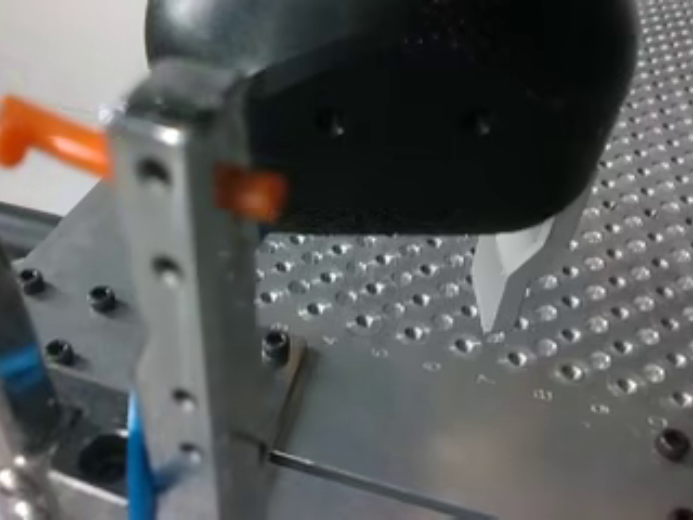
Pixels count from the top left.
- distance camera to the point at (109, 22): 145.7cm.
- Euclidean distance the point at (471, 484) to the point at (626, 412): 6.9cm.
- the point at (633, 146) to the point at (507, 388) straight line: 21.2cm.
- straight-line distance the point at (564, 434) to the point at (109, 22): 148.7cm.
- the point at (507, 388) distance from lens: 24.3cm.
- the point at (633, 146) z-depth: 39.0cm.
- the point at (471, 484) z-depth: 21.2cm.
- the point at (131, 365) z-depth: 23.5cm.
